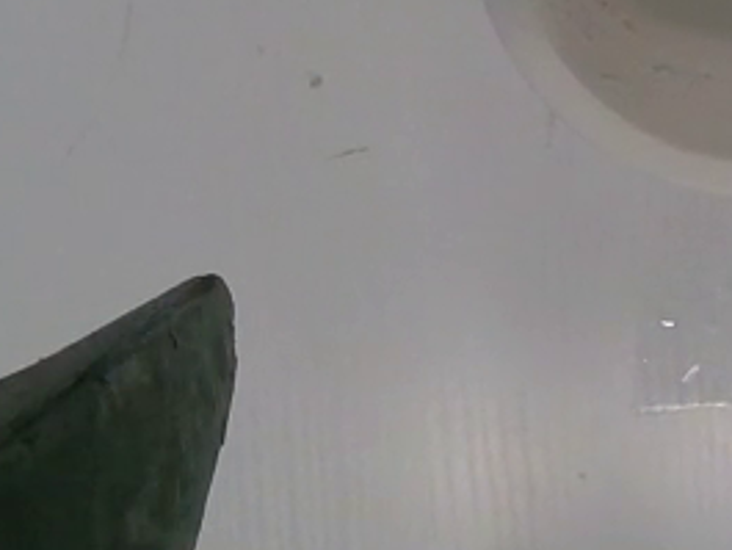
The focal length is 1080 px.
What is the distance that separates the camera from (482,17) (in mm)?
288

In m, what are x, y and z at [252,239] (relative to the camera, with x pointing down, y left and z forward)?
(-0.011, 0.031, 0.314)

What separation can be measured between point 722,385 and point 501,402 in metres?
0.065

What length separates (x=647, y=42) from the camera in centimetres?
27.6

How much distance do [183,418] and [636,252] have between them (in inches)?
7.58

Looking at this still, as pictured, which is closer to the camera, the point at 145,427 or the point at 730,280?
the point at 145,427

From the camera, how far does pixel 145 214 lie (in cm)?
31.6

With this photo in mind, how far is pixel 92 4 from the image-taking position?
30.1 centimetres

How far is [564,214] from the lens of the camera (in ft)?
0.985

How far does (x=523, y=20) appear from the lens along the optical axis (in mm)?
211

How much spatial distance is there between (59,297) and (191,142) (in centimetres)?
6.0

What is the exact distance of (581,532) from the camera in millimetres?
327

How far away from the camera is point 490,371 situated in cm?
31.6

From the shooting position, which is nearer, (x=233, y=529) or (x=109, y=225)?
(x=109, y=225)

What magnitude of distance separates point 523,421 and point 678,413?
4.6cm

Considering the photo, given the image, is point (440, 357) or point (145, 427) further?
point (440, 357)

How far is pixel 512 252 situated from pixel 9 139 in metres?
0.142

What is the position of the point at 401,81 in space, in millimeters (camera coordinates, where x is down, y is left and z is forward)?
(-53, -10, 296)

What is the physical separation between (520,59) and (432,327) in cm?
11.7

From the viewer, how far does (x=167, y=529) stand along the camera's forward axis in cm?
13.3

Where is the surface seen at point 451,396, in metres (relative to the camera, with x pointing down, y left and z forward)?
(0.035, -0.026, 0.320)

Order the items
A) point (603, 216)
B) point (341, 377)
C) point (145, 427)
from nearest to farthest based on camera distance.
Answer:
point (145, 427), point (603, 216), point (341, 377)

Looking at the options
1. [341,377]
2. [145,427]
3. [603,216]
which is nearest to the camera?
[145,427]
